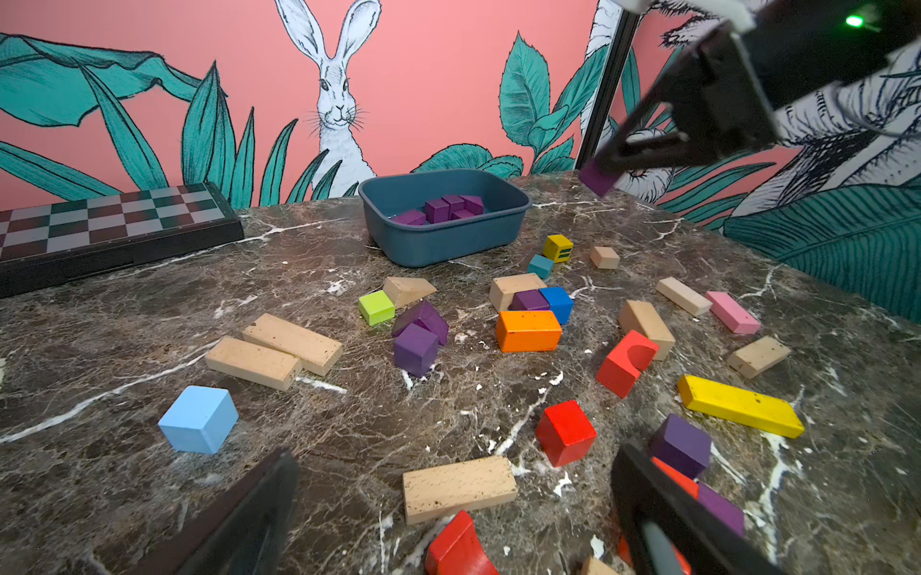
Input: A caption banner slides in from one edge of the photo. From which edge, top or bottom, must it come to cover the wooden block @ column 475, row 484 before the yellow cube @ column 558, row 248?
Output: Bottom
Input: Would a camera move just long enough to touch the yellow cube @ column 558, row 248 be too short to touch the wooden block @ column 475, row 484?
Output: No
